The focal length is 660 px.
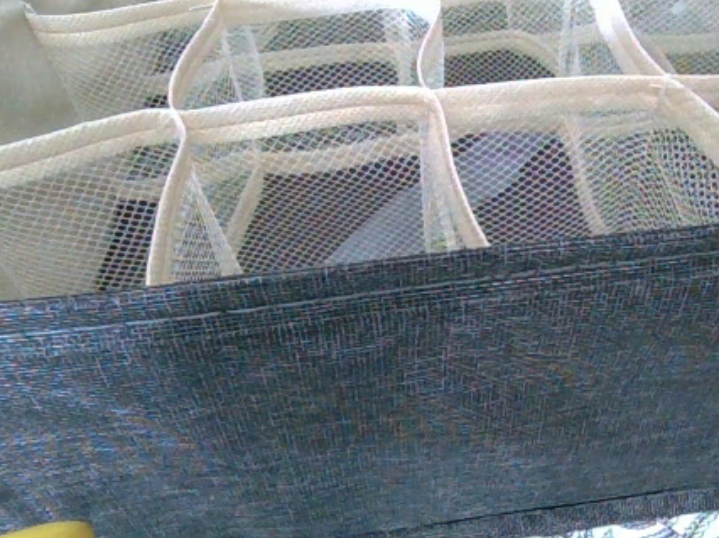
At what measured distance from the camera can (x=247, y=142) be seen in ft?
0.603

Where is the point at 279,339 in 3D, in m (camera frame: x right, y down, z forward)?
(-0.013, 0.011, 0.107)

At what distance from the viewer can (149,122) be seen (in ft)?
0.546

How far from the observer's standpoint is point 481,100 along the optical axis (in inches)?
6.63

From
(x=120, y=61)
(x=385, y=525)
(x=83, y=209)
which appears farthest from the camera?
(x=120, y=61)

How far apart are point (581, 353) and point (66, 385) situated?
0.088m

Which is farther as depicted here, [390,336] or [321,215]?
[321,215]

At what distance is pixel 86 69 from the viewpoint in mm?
229

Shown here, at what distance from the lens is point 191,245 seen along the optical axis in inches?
6.08

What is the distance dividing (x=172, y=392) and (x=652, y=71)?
14.4 centimetres

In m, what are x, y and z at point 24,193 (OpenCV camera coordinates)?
(-0.084, -0.019, 0.174)

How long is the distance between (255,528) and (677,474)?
4.11 inches

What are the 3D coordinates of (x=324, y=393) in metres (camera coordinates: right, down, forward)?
(-0.006, 0.022, 0.118)

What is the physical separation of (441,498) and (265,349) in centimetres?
7.0

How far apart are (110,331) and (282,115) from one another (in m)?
0.086

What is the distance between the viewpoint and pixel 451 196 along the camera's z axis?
0.481 feet

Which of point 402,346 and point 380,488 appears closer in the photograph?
point 402,346

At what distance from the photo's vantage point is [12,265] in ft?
0.608

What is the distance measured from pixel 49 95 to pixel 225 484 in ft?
0.485

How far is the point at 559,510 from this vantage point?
0.539ft

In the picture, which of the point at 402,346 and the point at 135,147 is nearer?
the point at 402,346

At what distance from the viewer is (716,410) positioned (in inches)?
5.28

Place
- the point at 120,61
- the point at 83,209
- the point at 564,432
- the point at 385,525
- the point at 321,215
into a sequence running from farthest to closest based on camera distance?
the point at 321,215 → the point at 120,61 → the point at 83,209 → the point at 385,525 → the point at 564,432
